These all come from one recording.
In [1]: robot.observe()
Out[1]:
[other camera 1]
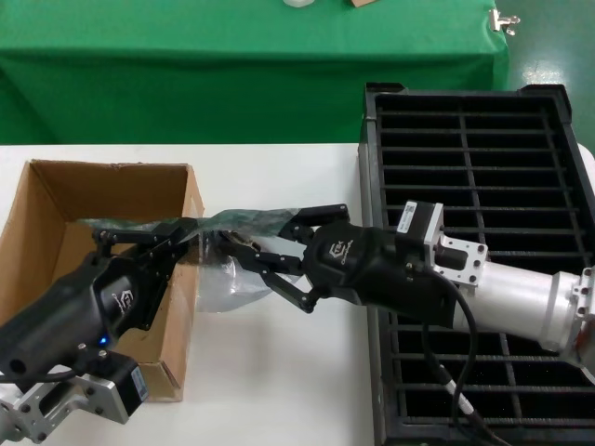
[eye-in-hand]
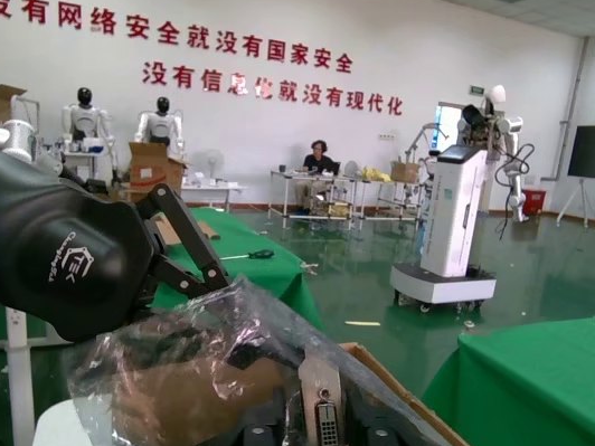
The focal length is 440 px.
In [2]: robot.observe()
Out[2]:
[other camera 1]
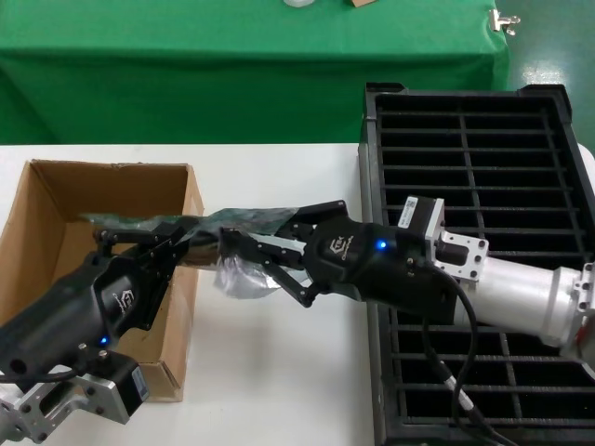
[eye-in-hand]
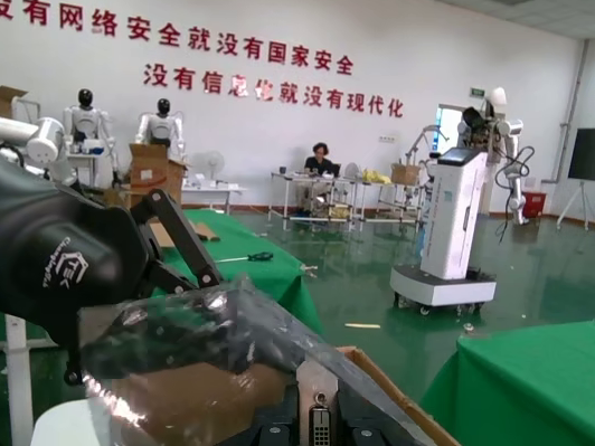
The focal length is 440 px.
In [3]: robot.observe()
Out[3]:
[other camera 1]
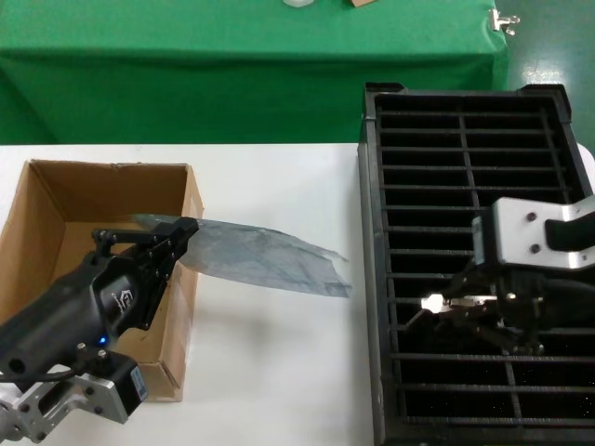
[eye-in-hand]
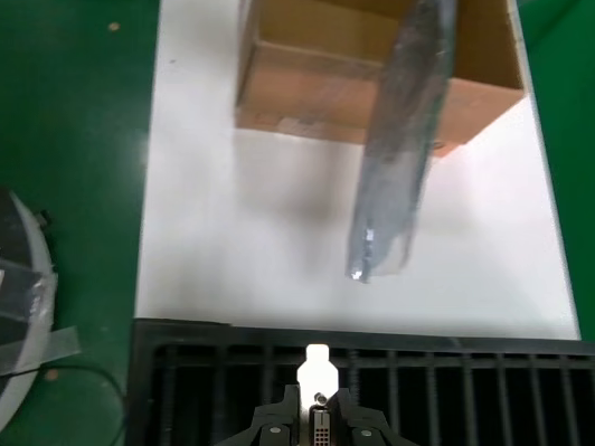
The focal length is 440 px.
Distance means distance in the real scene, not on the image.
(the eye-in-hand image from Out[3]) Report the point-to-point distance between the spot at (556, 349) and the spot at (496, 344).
0.2 feet
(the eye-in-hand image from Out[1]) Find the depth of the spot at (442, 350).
8.4 feet
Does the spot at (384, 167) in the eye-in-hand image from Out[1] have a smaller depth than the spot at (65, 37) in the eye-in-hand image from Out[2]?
nope
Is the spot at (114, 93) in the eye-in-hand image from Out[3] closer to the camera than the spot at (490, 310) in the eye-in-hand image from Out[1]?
yep
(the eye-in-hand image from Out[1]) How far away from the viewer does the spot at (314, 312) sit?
5.0 feet
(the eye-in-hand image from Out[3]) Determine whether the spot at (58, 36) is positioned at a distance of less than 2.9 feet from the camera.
nope
